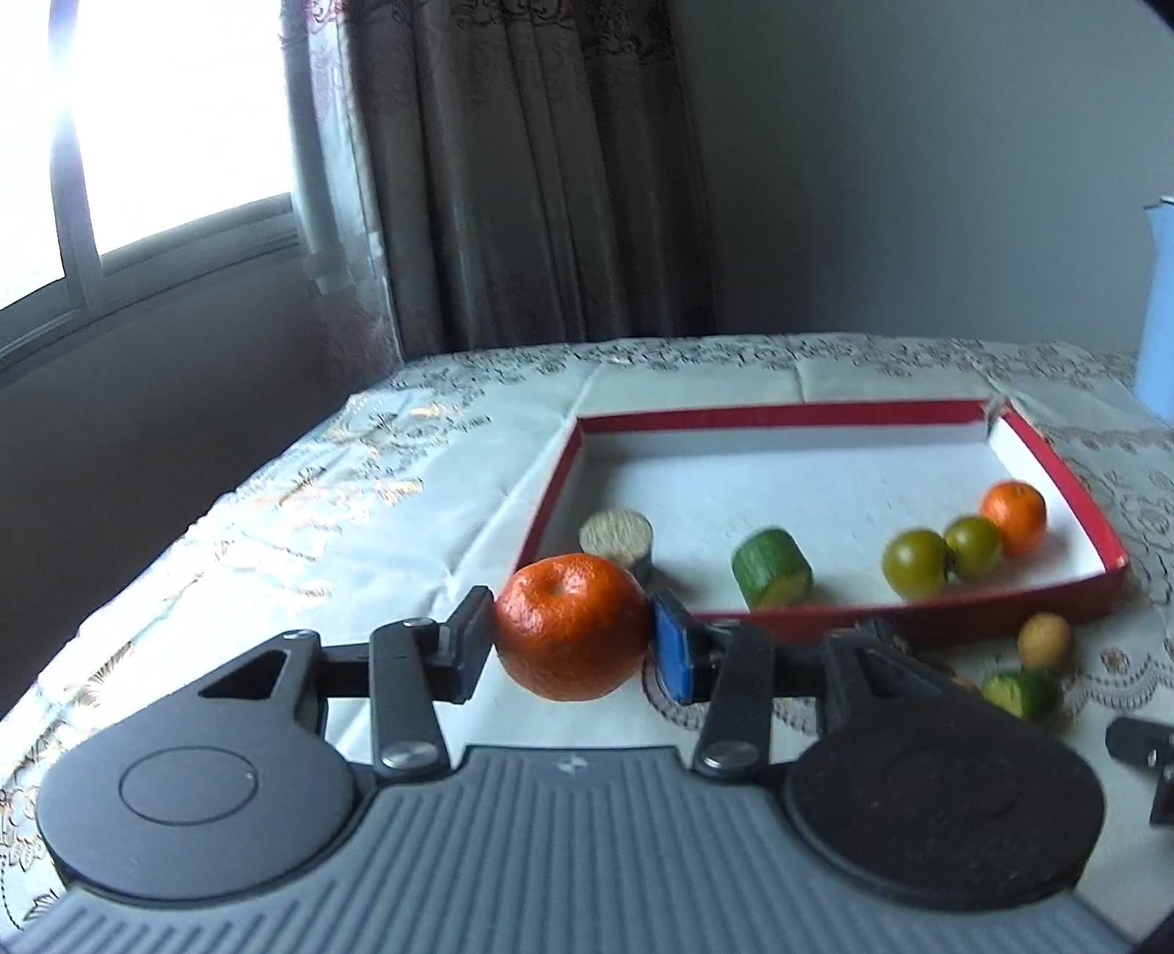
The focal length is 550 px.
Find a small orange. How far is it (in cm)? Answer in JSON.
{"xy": [572, 617], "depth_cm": 12.4}
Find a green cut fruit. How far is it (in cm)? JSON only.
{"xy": [772, 571], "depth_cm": 22.2}
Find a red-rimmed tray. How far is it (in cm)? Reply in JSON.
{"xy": [841, 475], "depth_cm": 32.0}
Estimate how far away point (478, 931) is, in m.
0.035
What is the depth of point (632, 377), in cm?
51.7
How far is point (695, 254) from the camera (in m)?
1.225
